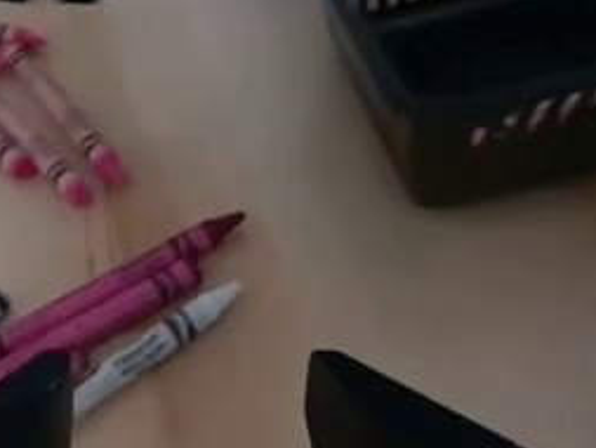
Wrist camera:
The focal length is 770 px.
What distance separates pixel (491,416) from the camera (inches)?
approx. 7.5 inches
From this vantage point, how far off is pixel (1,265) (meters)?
approx. 0.224 meters
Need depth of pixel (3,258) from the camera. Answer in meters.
approx. 0.225 meters
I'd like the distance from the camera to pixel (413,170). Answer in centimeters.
approx. 20.9 centimeters
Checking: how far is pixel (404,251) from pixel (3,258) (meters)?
approx. 0.119 meters
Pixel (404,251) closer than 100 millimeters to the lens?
nope
